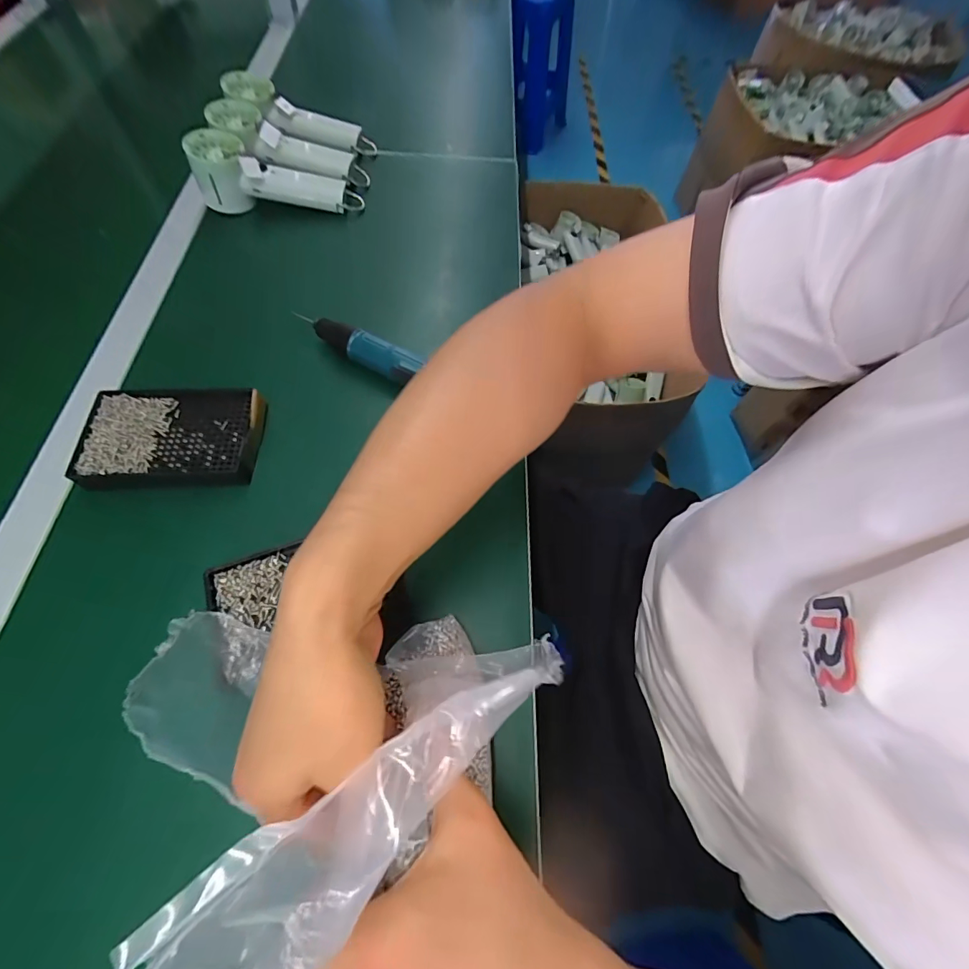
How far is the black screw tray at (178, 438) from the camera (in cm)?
37.5
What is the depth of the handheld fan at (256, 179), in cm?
53.4
